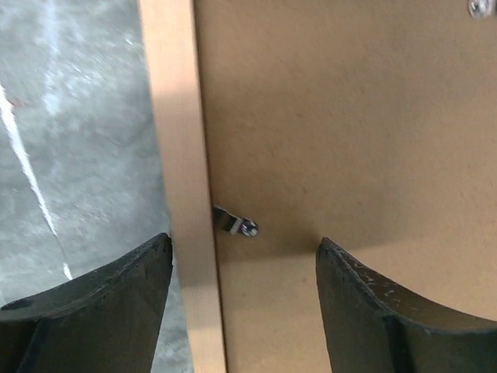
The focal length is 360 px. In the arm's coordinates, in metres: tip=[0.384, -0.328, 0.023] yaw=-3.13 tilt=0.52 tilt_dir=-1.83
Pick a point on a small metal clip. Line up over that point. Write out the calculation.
Small metal clip: at (234, 224)
Going straight down, the gripper lands at: (243, 238)
Gap right in the image ≈ -0.004 m
Gap up in the image ≈ 0.007 m
Image right, in the arm's axes = (cos(yaw), sin(yaw)) = (cos(-3.13), sin(-3.13)) = (-1.000, -0.012)
Image up, in the arm's axes = (-sin(yaw), cos(yaw)) = (0.012, -1.000)
Move = gap right × image right + gap up × image up = -0.004 × (-1.000, -0.012) + 0.007 × (0.012, -1.000) = (0.004, -0.007) m
Goal = tip + move = (0.384, -0.328) + (0.004, -0.007) = (0.388, -0.335) m
Length of the move = √(0.004² + (-0.007)²) = 0.008 m
Lined up before moving (within 0.02 m)? 0.008 < 0.02, so yes
